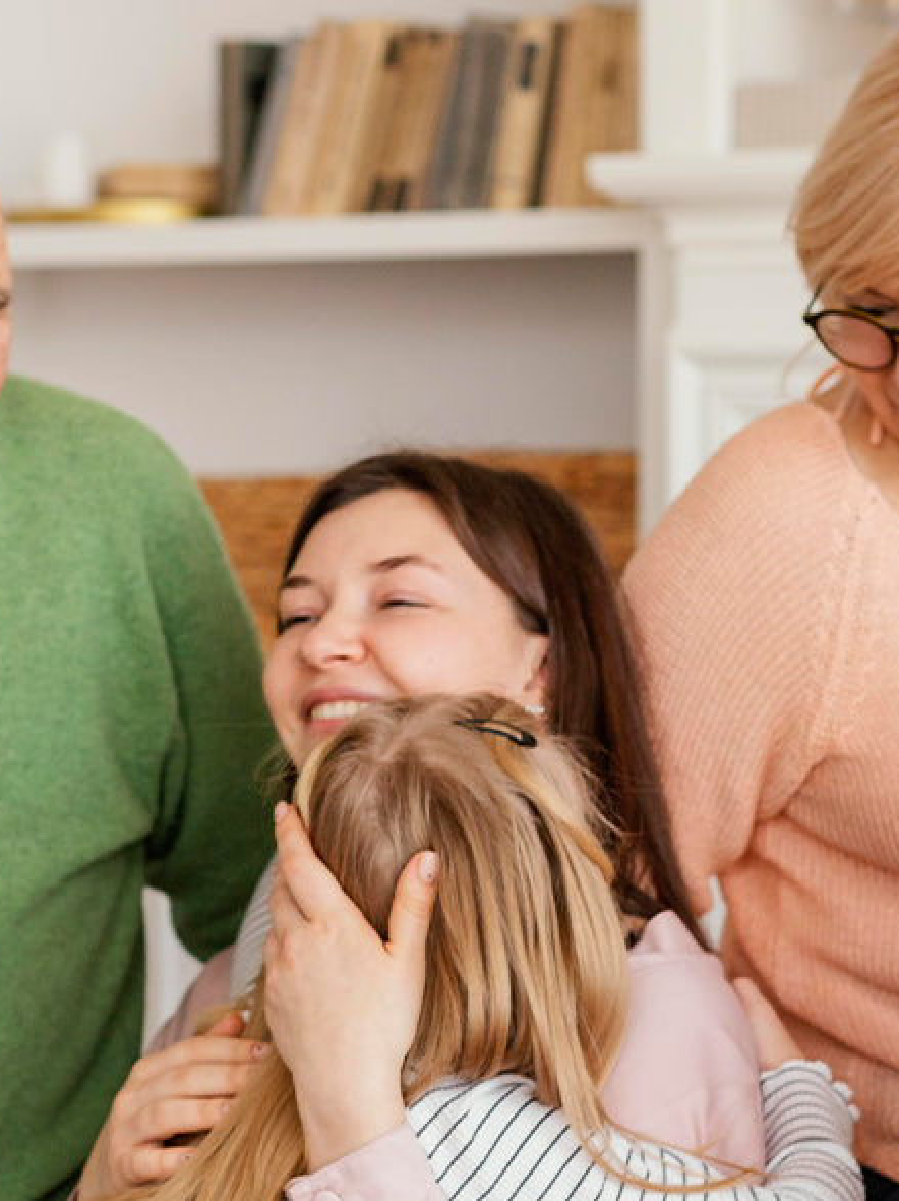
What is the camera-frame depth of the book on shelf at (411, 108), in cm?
310.9
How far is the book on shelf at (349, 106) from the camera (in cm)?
313.5
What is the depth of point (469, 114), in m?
3.076
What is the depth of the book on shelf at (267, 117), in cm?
317.2
